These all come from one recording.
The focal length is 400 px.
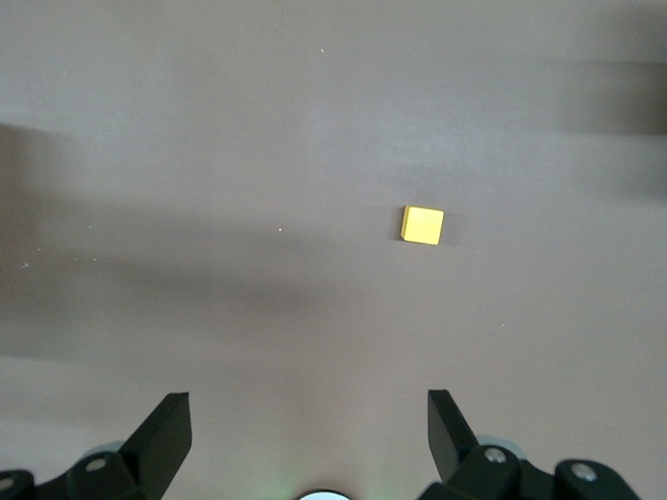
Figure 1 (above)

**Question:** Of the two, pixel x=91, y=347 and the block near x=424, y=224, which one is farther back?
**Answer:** Pixel x=91, y=347

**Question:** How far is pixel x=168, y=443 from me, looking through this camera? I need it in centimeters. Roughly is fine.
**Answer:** 13 cm

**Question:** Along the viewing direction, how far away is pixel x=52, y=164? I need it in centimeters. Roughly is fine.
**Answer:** 64 cm

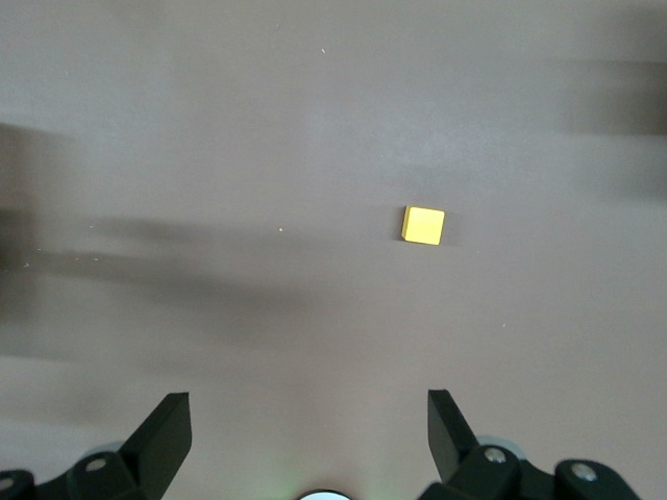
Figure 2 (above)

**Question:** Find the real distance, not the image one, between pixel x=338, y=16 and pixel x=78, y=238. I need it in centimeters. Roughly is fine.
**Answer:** 54 cm

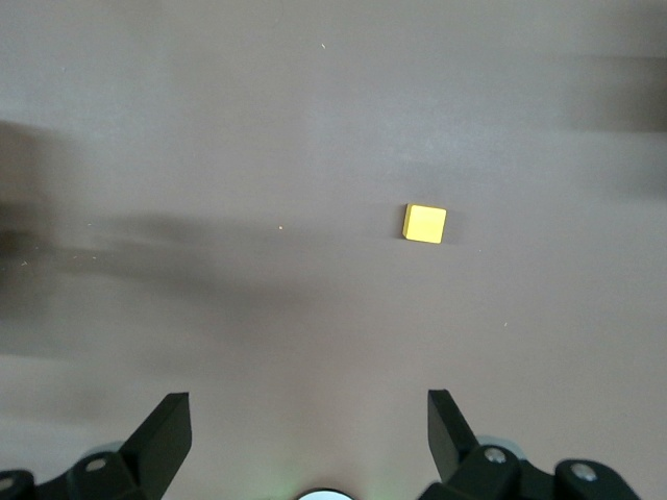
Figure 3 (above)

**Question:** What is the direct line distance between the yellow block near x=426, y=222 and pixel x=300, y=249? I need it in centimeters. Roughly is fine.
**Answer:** 20 cm

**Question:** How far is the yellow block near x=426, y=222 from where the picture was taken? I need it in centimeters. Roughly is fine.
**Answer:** 58 cm

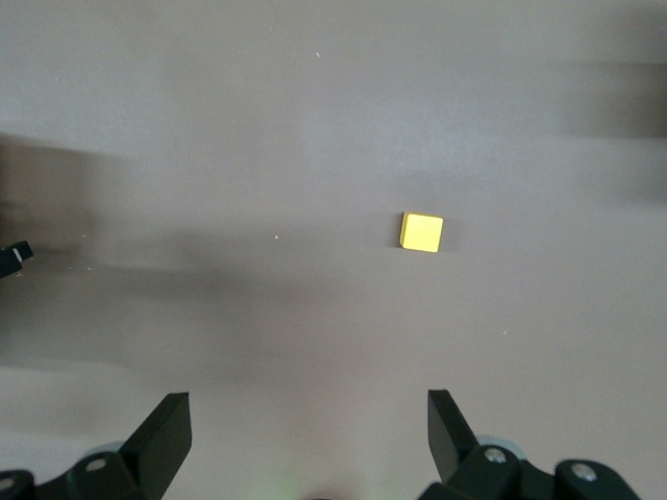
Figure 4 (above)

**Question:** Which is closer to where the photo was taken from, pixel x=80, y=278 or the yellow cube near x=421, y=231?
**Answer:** The yellow cube near x=421, y=231

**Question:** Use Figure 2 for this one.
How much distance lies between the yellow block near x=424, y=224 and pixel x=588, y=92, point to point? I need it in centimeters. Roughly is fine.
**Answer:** 31 cm

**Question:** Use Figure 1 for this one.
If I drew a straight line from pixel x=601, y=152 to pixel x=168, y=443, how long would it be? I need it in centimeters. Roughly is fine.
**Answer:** 69 cm

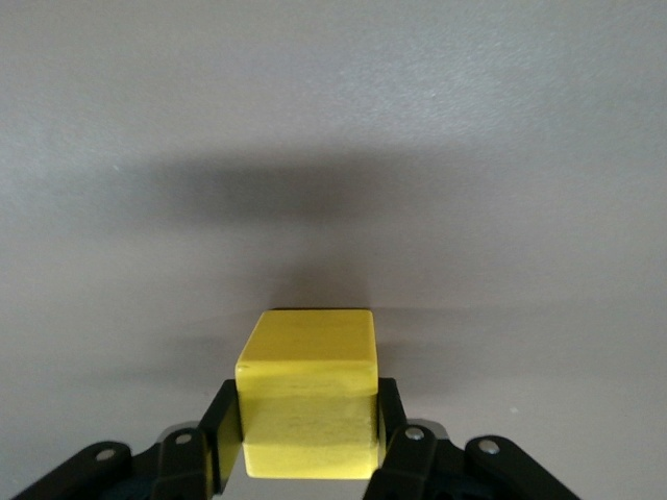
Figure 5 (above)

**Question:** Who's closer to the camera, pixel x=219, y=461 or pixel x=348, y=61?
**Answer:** Pixel x=219, y=461

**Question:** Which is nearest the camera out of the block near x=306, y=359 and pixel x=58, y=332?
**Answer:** The block near x=306, y=359

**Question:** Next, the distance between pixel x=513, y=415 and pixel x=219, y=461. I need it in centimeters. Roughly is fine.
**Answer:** 14 cm

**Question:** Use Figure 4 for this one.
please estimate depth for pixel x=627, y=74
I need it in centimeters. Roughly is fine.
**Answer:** 57 cm

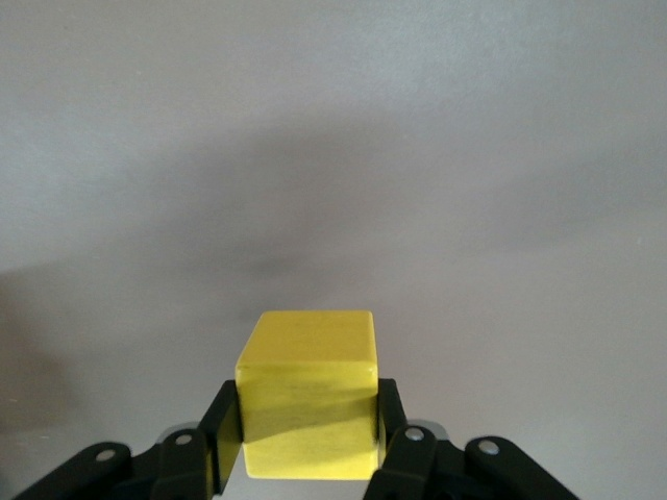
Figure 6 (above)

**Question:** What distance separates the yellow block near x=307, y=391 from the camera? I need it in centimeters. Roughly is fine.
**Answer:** 14 cm

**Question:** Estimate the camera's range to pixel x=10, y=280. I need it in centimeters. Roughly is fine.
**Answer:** 38 cm

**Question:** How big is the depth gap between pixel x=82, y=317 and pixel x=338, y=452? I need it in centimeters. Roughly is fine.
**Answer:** 24 cm

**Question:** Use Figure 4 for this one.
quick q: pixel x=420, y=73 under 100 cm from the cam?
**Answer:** Yes

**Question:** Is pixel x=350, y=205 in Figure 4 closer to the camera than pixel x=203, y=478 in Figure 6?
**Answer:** No

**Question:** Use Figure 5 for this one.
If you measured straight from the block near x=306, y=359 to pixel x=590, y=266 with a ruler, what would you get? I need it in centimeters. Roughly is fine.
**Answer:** 13 cm

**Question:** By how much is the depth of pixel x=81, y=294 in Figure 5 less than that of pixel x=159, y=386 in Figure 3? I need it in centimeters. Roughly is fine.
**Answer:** 51 cm

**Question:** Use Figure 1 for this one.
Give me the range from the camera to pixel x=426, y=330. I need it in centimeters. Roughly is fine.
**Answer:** 66 cm

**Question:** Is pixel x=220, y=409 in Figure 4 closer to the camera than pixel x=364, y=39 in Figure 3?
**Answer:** No

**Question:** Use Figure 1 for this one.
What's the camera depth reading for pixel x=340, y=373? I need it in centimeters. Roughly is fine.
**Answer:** 68 cm

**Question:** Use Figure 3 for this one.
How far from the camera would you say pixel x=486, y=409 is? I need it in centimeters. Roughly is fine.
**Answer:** 68 cm

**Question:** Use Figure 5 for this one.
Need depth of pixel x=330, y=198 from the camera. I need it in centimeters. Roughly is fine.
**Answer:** 17 cm

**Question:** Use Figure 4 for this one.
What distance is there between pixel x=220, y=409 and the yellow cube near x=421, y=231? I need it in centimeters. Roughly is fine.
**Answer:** 45 cm

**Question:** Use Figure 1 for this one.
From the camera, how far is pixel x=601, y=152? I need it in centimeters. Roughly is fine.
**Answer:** 60 cm

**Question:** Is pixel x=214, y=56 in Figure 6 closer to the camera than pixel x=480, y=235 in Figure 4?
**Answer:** Yes

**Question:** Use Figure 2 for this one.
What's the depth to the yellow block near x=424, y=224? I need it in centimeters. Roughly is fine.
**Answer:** 59 cm

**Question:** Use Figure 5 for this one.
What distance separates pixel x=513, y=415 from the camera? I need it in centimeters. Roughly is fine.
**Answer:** 20 cm

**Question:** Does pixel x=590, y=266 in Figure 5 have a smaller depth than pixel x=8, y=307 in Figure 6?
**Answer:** Yes

